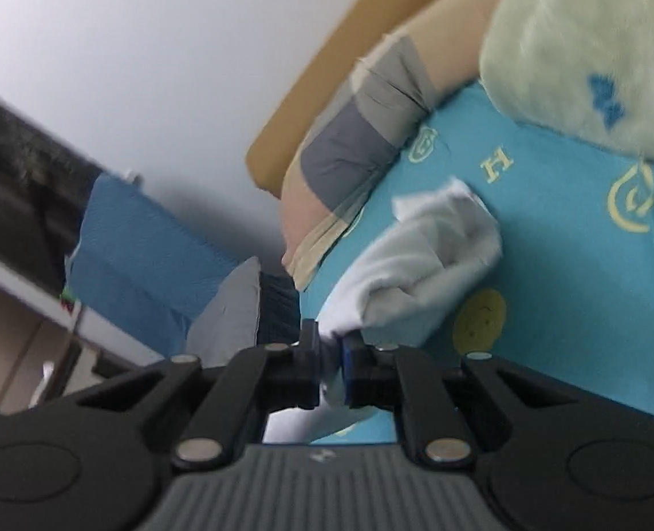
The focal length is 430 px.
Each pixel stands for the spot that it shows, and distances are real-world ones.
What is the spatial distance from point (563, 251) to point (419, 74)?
0.42 meters

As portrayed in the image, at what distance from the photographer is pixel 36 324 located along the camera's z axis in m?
1.68

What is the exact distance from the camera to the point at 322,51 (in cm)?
95.8

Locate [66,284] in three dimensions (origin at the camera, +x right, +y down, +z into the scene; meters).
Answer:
(-1.176, 0.108, 1.663)

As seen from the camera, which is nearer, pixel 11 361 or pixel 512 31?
pixel 512 31

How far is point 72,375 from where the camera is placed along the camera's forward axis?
733mm

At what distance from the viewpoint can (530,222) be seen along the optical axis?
1.311 ft

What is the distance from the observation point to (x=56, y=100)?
3.532 ft

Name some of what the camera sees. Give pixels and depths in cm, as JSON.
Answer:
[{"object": "bed cover", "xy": [576, 330], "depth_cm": 30.0}, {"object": "pale green fleece blanket", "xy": [633, 15], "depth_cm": 22.0}]

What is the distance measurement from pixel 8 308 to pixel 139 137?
1216 millimetres

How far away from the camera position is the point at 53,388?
0.68 m

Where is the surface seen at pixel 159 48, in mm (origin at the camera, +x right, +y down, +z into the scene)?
(-466, -590, 995)

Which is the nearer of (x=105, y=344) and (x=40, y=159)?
(x=40, y=159)

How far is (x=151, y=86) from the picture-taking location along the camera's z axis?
1.06 m

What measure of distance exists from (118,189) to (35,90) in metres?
0.50

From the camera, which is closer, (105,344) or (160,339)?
(160,339)

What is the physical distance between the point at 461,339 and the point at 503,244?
0.364 ft

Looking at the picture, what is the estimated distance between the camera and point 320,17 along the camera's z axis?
950mm
